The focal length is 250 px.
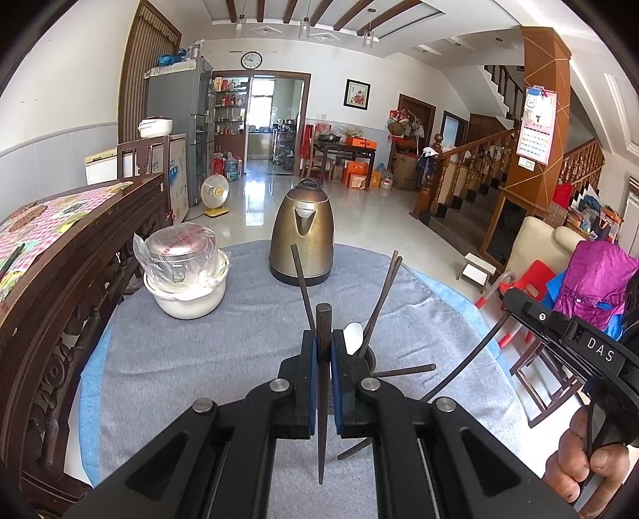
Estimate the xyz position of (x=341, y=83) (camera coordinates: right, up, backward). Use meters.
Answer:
(0.406, 3.509, -3.490)

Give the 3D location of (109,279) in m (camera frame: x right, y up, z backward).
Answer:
(-0.487, -0.012, -0.415)

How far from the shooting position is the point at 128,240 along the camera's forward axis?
0.510m

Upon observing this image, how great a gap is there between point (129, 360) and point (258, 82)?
4.842m

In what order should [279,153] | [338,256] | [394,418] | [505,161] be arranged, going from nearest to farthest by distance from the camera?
[394,418]
[338,256]
[505,161]
[279,153]

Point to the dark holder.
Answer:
[371,360]

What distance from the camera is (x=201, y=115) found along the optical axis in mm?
2231

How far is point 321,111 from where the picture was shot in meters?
3.781

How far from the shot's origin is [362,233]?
7.985ft

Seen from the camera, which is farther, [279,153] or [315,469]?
[279,153]

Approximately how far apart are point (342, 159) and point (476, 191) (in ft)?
7.706

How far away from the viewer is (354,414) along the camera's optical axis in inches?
2.75

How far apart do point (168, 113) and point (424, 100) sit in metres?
4.757

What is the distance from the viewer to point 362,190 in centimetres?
398.8

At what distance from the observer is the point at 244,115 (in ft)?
11.670

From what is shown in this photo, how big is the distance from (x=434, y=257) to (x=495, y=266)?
627 millimetres

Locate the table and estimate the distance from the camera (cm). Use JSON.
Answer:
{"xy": [200, 360], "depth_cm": 36.3}

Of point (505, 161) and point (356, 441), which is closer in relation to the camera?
point (356, 441)

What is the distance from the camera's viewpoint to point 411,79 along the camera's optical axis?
11.646 ft
